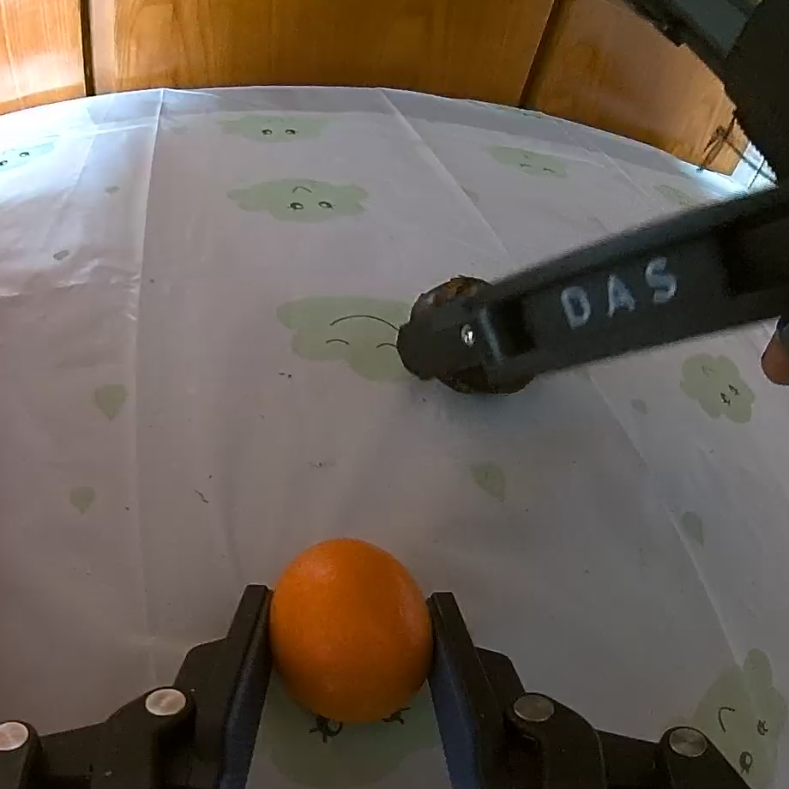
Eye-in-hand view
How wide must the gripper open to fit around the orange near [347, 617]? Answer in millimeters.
33 mm.
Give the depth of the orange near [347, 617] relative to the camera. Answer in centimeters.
9.8 cm.
